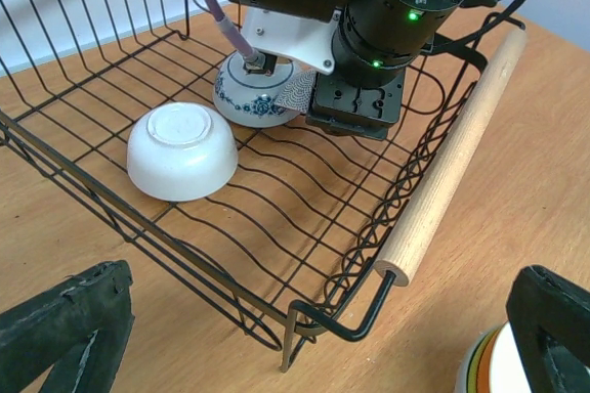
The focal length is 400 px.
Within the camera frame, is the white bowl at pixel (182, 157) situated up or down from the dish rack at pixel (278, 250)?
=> up
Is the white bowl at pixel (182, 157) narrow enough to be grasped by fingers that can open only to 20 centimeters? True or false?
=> true
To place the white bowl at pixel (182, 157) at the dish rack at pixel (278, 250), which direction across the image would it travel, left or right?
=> right
